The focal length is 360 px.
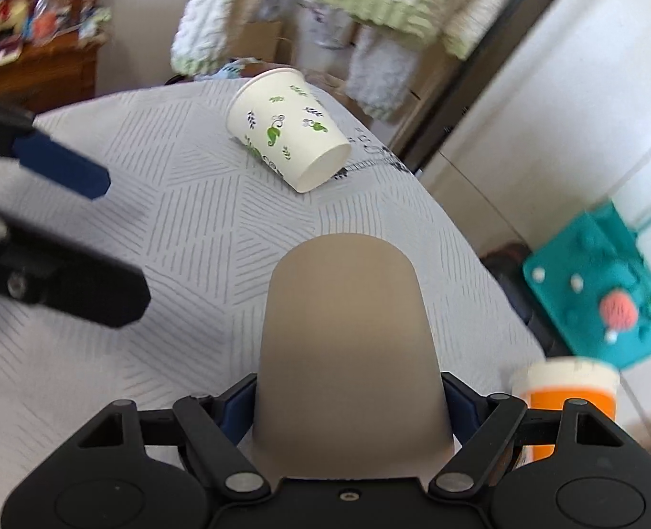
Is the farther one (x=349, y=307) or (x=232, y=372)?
(x=232, y=372)

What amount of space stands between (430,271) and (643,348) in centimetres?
52.0

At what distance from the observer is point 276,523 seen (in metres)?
0.04

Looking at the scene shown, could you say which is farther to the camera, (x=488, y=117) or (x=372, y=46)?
(x=372, y=46)

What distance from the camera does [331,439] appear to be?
8.7 cm

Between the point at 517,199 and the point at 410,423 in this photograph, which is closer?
the point at 410,423

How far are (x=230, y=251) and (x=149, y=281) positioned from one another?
0.175 ft

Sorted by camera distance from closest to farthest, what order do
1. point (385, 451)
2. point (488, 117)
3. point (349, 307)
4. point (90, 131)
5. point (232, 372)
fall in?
point (385, 451) → point (349, 307) → point (232, 372) → point (90, 131) → point (488, 117)

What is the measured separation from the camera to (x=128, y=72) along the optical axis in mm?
1075

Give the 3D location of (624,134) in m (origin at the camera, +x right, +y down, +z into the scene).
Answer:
(0.584, -0.282, 0.485)

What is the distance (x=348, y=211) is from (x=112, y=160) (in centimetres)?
18.3

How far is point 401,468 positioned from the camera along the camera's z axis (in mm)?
83

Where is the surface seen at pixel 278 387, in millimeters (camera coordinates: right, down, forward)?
(-15, 38, 105)

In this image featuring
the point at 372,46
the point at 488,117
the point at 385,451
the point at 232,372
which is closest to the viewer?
the point at 385,451

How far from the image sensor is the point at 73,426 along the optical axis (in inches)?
4.81

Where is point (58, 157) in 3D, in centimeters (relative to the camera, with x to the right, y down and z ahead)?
(-12.7, -5.4, 12.8)

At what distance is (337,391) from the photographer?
96mm

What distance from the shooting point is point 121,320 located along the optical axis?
0.09m

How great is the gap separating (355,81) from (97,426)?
3.126 ft

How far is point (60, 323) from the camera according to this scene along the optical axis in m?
0.15

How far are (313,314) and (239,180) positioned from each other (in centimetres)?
16.6

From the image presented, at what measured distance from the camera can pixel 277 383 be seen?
0.347 feet

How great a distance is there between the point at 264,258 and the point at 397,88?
0.80m
